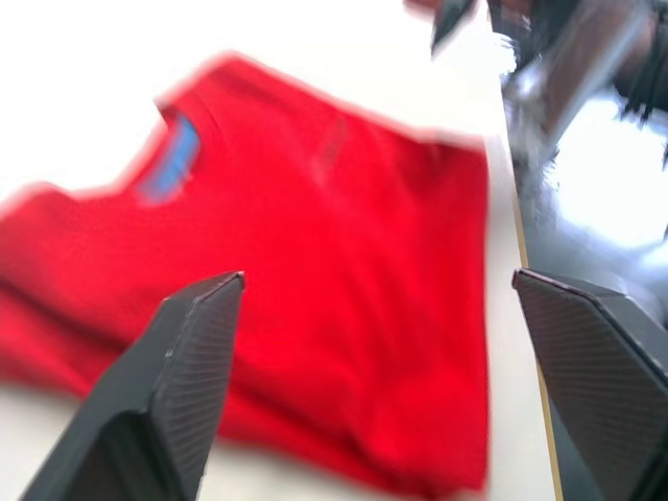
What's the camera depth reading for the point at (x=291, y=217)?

about 0.232 m

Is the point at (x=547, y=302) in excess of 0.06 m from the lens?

yes

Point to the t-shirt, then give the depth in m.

(x=312, y=261), 0.213 m

